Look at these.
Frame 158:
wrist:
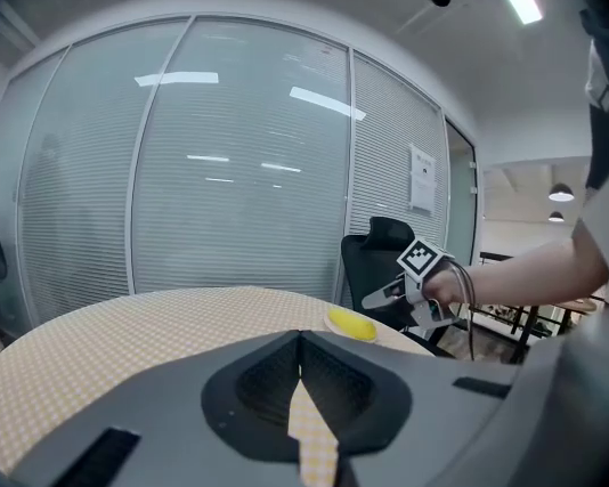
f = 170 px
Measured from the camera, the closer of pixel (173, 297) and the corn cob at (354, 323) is the corn cob at (354, 323).
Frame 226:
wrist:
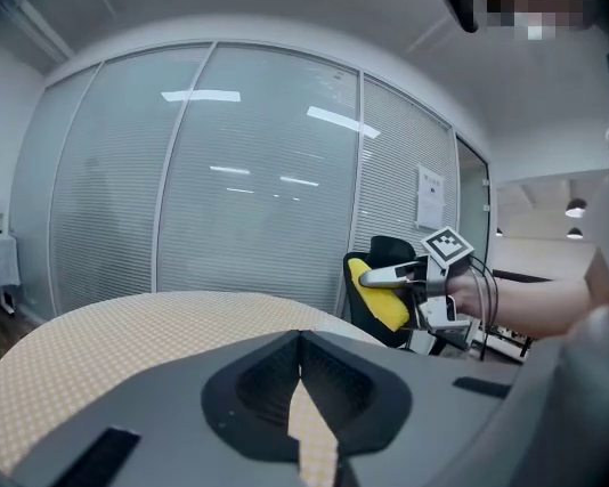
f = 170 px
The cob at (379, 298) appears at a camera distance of eleven inches.
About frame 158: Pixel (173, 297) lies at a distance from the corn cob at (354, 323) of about twenty-three inches.
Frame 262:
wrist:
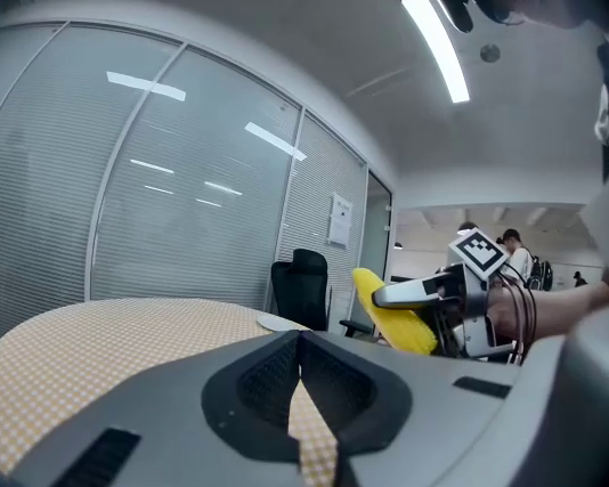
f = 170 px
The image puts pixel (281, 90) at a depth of forty-six inches.
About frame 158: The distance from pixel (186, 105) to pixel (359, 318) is forty-four inches.
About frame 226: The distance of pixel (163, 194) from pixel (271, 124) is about twenty-eight inches.
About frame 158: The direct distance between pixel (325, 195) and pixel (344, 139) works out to fourteen inches.
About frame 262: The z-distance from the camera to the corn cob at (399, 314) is eight inches.
